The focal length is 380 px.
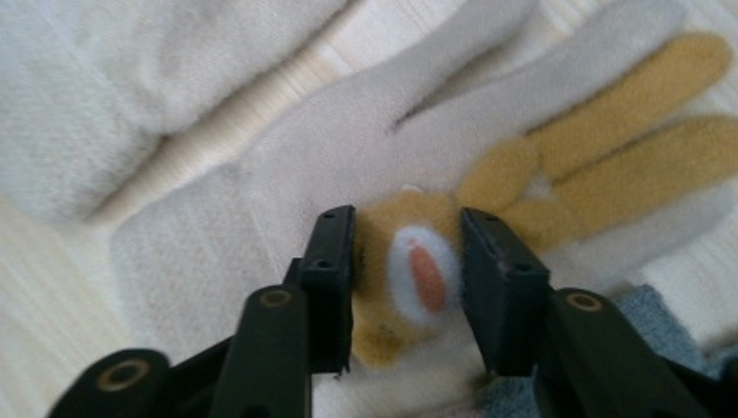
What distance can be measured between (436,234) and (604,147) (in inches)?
1.85

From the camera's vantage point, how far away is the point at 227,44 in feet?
0.407

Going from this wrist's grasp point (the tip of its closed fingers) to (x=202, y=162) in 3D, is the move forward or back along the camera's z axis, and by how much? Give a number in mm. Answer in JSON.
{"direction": "forward", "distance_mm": 25}

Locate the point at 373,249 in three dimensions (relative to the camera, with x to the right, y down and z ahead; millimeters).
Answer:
(1, 10, 92)

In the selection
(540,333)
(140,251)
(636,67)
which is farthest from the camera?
(140,251)

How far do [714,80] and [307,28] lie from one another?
12.8cm

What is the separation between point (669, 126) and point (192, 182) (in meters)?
0.154

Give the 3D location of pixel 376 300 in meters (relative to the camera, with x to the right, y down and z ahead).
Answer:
(0.002, 0.025, 0.103)

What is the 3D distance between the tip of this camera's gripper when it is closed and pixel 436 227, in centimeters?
2.2

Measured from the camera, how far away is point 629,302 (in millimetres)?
113

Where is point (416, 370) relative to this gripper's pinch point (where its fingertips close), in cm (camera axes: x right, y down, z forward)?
(0.7, 4.7, 1.2)

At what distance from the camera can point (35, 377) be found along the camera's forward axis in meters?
0.138

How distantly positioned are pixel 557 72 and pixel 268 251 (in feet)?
0.335

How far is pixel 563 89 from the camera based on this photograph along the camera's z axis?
4.47 inches

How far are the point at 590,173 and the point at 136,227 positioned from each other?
14.7cm

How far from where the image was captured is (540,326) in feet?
0.232

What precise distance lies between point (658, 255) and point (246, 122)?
0.475 ft

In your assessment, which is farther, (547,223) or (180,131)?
(180,131)

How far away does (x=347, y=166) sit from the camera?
100 mm

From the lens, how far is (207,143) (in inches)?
5.42

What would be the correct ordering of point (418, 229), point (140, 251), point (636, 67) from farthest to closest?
point (140, 251)
point (636, 67)
point (418, 229)

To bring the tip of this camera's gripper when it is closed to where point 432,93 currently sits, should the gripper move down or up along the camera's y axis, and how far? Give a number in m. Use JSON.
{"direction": "up", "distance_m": 0.045}

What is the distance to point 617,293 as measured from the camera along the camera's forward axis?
119 mm

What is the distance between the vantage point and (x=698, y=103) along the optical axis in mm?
121

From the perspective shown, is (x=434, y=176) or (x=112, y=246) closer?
(x=434, y=176)

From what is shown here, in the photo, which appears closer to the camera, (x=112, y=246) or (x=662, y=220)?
(x=662, y=220)

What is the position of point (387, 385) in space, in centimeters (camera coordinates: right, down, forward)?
(0.6, 5.9, 12.5)
